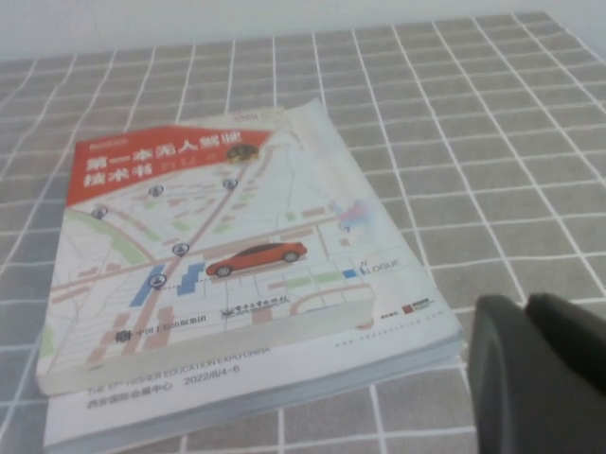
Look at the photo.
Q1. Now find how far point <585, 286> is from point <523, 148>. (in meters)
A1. 0.161

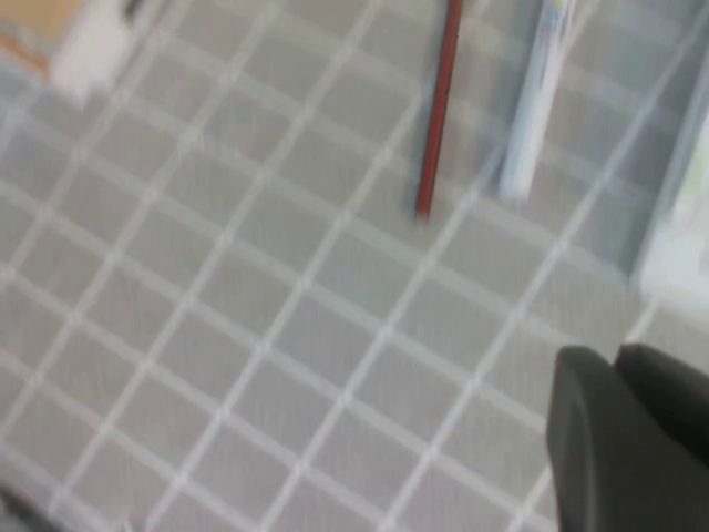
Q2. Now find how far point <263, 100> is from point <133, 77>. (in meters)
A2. 0.076

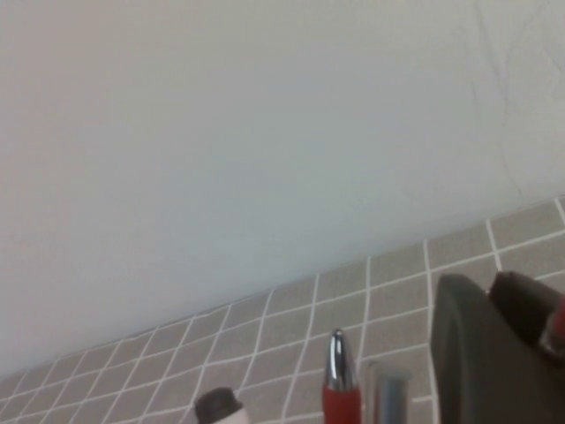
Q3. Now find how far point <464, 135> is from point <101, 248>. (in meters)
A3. 0.354

